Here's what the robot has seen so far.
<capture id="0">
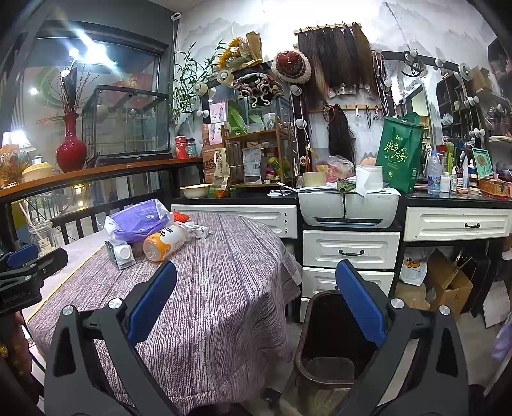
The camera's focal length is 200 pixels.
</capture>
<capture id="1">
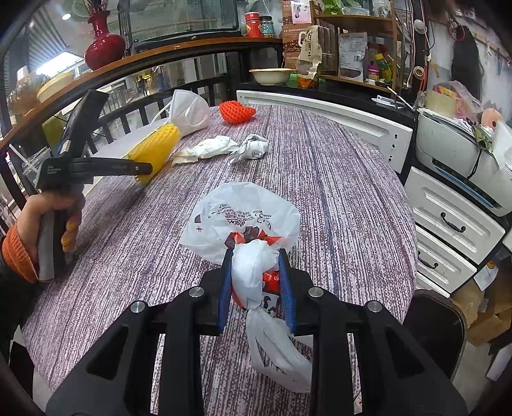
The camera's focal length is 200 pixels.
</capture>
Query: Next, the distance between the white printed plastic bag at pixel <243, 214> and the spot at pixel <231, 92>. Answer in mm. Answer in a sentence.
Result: The straight-line distance between the white printed plastic bag at pixel <243, 214> and the spot at pixel <231, 92> is 1541 millimetres.
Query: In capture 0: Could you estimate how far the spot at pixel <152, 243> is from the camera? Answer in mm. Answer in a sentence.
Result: In camera coordinates, the spot at pixel <152, 243> has a depth of 370 millimetres.
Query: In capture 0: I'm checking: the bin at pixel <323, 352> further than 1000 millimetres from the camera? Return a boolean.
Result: false
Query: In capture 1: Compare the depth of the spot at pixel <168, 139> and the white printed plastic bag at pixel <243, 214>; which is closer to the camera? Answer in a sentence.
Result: Of the spot at pixel <168, 139> and the white printed plastic bag at pixel <243, 214>, the lower depth value goes to the white printed plastic bag at pixel <243, 214>.
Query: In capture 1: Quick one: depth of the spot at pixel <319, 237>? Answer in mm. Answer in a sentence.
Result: The spot at pixel <319, 237> is at a depth of 175 millimetres.
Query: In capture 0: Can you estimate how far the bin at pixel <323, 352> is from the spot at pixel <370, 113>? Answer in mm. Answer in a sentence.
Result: As the crow flies, the spot at pixel <370, 113> to the bin at pixel <323, 352> is 1201 millimetres.
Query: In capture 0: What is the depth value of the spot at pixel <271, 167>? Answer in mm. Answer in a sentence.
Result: The spot at pixel <271, 167> has a depth from the camera of 1137 millimetres.
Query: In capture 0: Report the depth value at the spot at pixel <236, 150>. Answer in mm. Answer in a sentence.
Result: Measured from the camera, the spot at pixel <236, 150> is 1171 millimetres away.
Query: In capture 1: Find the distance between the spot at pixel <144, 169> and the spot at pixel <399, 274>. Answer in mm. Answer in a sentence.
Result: The real-world distance between the spot at pixel <144, 169> and the spot at pixel <399, 274> is approximately 328 millimetres.
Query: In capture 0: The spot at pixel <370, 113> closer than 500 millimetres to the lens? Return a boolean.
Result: false
